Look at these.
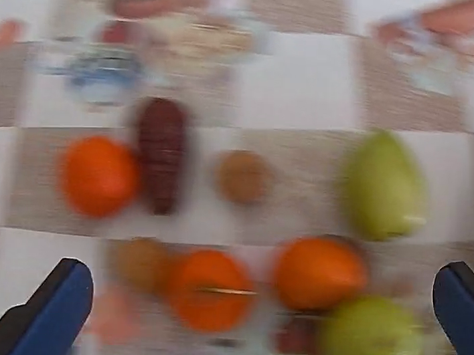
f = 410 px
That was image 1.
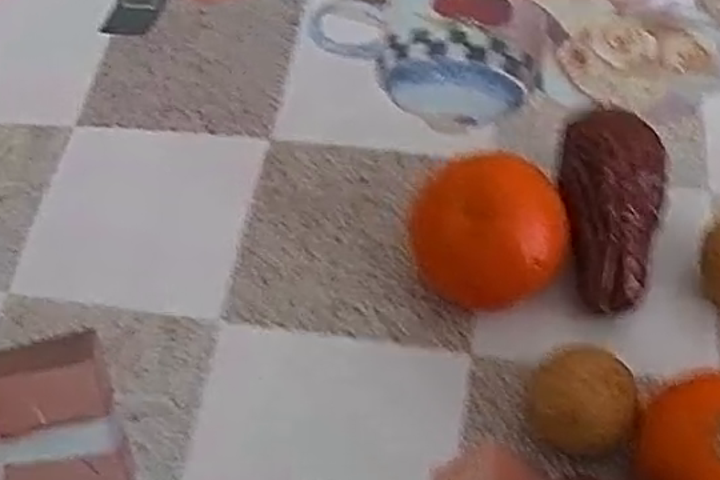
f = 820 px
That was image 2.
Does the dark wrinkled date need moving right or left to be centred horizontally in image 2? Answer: Left
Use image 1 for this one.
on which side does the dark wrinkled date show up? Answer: Left
